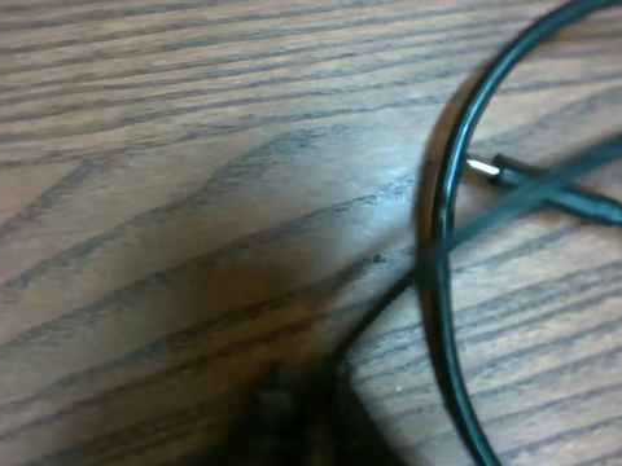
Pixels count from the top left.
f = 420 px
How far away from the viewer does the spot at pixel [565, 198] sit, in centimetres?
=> ~10.0 centimetres.
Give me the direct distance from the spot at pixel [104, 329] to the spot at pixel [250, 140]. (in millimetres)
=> ~57 millimetres.
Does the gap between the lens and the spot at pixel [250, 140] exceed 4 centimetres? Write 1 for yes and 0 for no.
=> 1
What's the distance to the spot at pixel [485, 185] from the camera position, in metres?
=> ~0.103 metres.
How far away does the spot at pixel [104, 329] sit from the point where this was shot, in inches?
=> ~3.9 inches.
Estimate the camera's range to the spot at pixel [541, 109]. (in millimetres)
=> ~104 millimetres.
